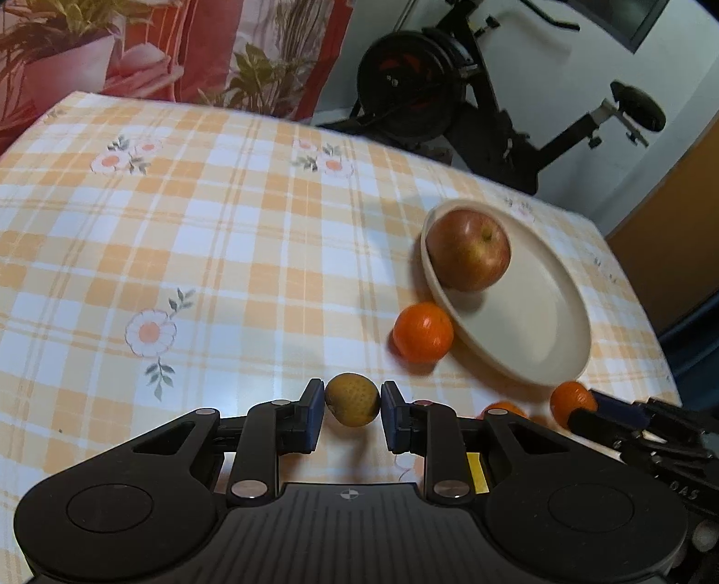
Q1. Let me know how far beyond the surface at (571,417) the surface at (399,79) sits along the viewing direction.
A1. 95.8 cm

Q2. How do the surface at (271,154) and the surface at (335,465) compare, which is closer to the camera?
A2. the surface at (335,465)

Q3. Which one is closer to the lens, the surface at (171,166) or the surface at (427,342), in this image?
A3. the surface at (427,342)

Q4. Report the depth value at the surface at (269,217).
A4. 25.1 cm

Q5. Roughly how far is the surface at (271,154) from the surface at (335,465) in the actual scene?
A5. 26.9 cm

Q6. Length of the straight line joining the surface at (399,79) and the surface at (427,342)?
A6. 126.8 cm

